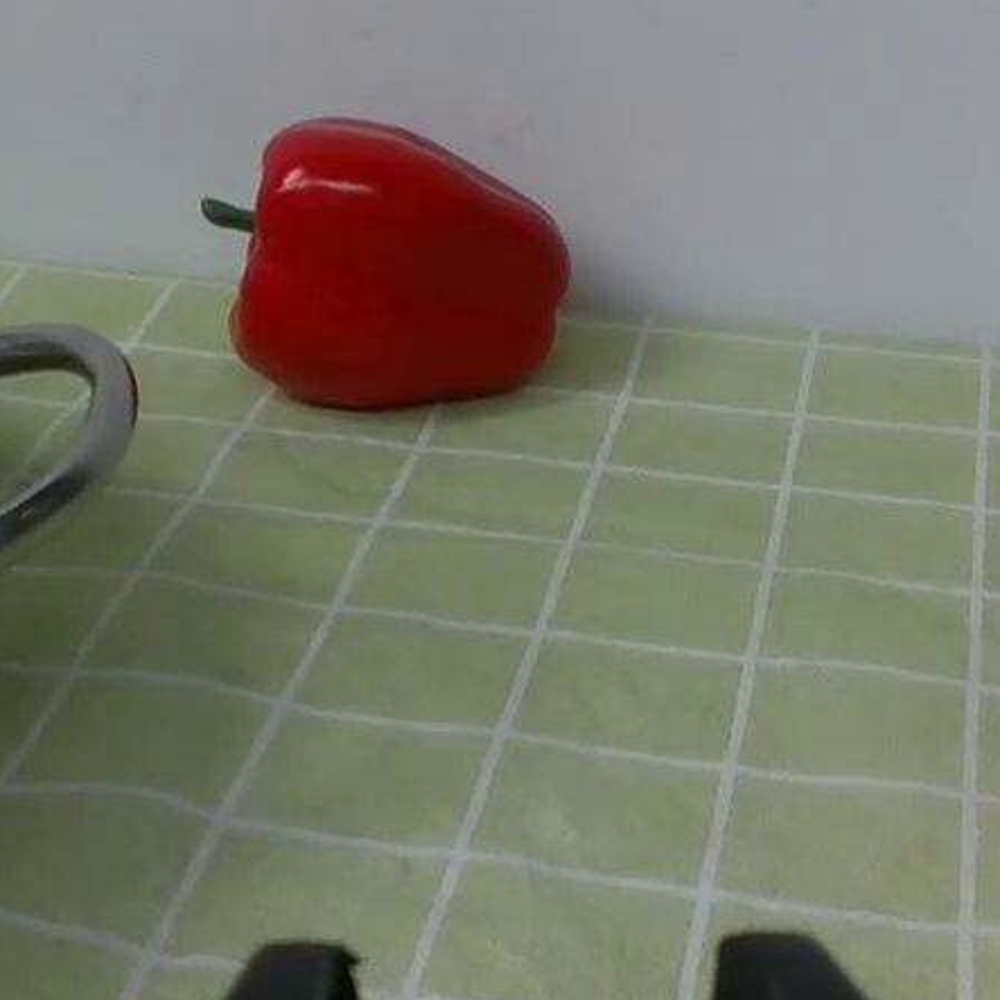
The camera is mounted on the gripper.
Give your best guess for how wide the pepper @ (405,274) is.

3.5 inches

